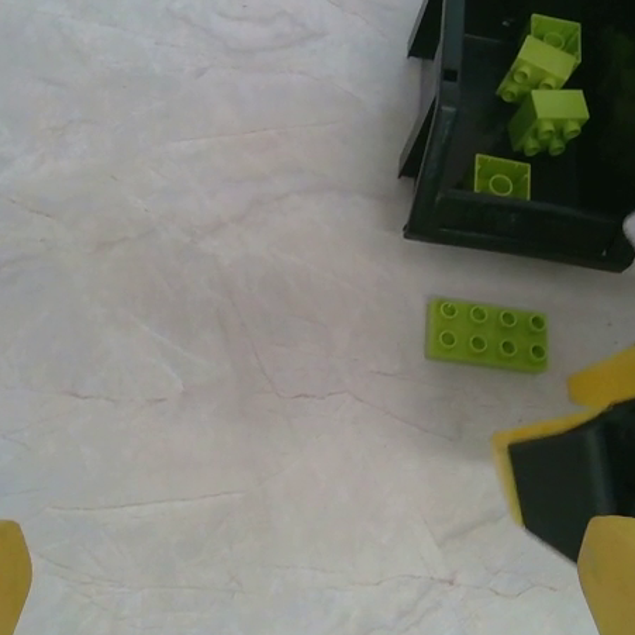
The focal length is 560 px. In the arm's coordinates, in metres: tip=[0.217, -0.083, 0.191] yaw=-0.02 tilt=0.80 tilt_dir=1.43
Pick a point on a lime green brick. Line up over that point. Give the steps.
Lime green brick: at (480, 334)
Spot straight below the gripper: (253, 540)
Offset right in the picture ≈ 0.117 m
Offset up in the picture ≈ 0.102 m
Picture right, in the arm's axes = (cos(yaw), sin(yaw)) = (cos(-0.02), sin(-0.02)) = (1.000, -0.020)
Picture up, in the arm's axes = (-sin(yaw), cos(yaw)) = (0.020, 1.000)
Move = offset right · picture right + offset up · picture up = 0.117 · (1.000, -0.020) + 0.102 · (0.020, 1.000) = (0.119, 0.100) m
Target = tip + move = (0.217, -0.083) + (0.119, 0.100) = (0.336, 0.017) m
Length of the move = √(0.119² + 0.100²) = 0.155 m
Lined up to begin with (within 0.02 m)? 0.155 ≥ 0.02, so no
